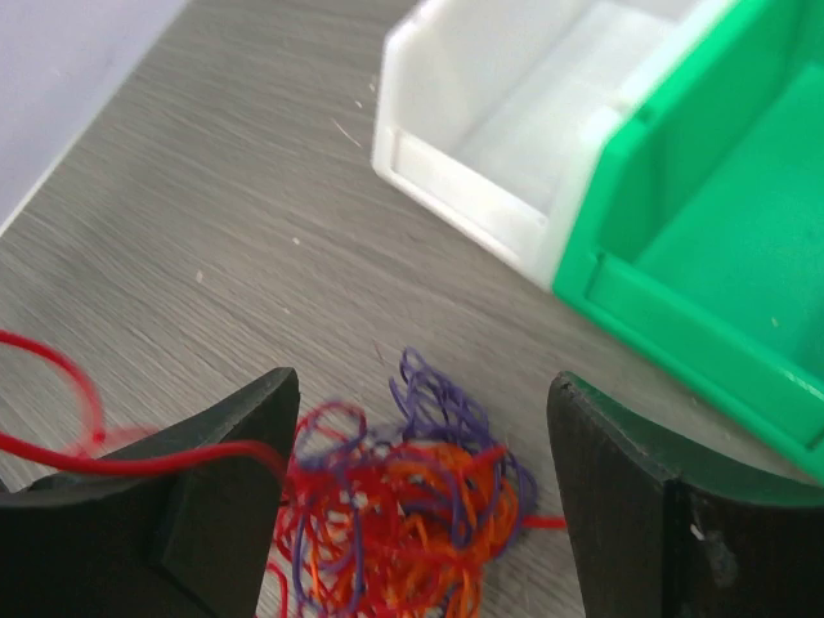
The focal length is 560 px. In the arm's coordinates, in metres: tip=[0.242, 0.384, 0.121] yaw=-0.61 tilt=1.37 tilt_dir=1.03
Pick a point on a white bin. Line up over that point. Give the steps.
White bin: pixel (518, 77)
Spot straight below the gripper: (496, 456)
Gap right in the image ≈ 0.025 m
Gap up in the image ≈ 0.212 m
Image right, in the arm's axes = (cos(yaw), sin(yaw)) = (cos(-0.61), sin(-0.61)) = (0.820, -0.573)
Image up, in the arm's axes = (-sin(yaw), cos(yaw)) = (0.573, 0.820)
Move = gap right × image right + gap up × image up = 0.025 × (0.820, -0.573) + 0.212 × (0.573, 0.820) = (0.142, 0.160) m
Goal = tip + move = (0.242, 0.384) + (0.142, 0.160) = (0.384, 0.544) m
Distance to move = √(0.142² + 0.160²) = 0.214 m
Lined up to begin with (within 0.02 m)? 0.214 ≥ 0.02, so no
